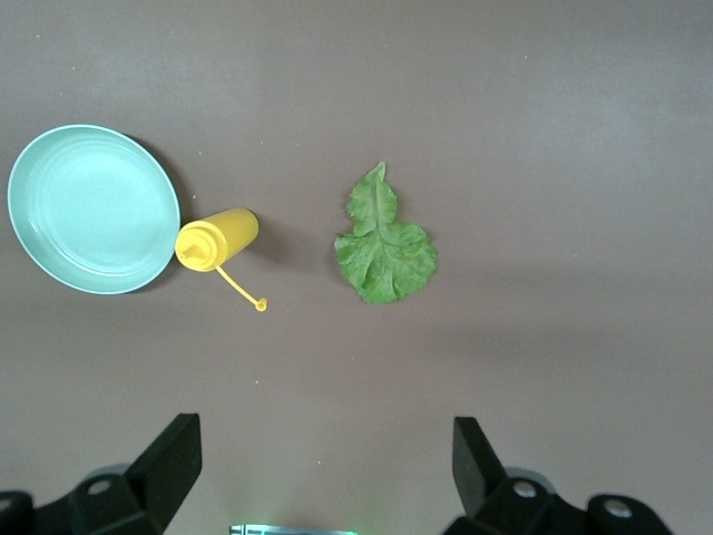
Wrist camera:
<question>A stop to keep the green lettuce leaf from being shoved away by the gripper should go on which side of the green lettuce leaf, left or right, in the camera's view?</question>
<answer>Right</answer>
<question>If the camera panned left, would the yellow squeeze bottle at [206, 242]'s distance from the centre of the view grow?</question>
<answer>No</answer>
